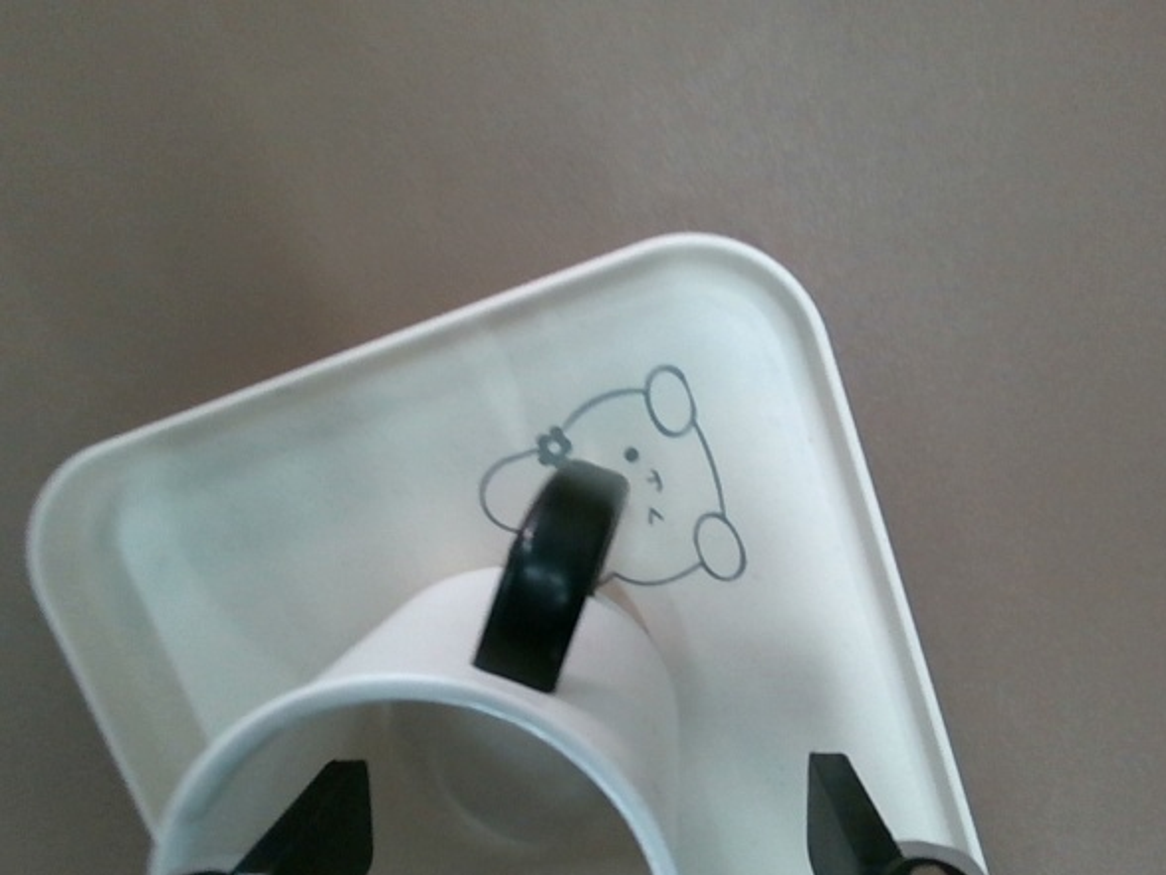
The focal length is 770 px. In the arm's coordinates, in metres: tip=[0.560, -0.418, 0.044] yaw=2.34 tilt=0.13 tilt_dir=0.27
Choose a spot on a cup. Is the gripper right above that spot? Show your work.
Cup: at (526, 768)
Spot straight below the gripper: (616, 665)
Offset right in the picture ≈ -0.026 m
Offset up in the picture ≈ -0.030 m
Picture right, in the arm's axes = (cos(yaw), sin(yaw)) = (cos(2.34), sin(2.34)) = (-0.696, 0.718)
Picture up, in the arm's axes = (-sin(yaw), cos(yaw)) = (-0.718, -0.696)
Move = offset right × picture right + offset up × picture up = -0.026 × (-0.696, 0.718) + (-0.030) × (-0.718, -0.696) = (0.040, 0.002) m
New position = tip + move = (0.560, -0.418) + (0.040, 0.002) = (0.600, -0.416) m
Length of the move = √(0.040² + 0.002²) = 0.040 m
Lined up (within 0.02 m)? 0.040 ≥ 0.02, so no
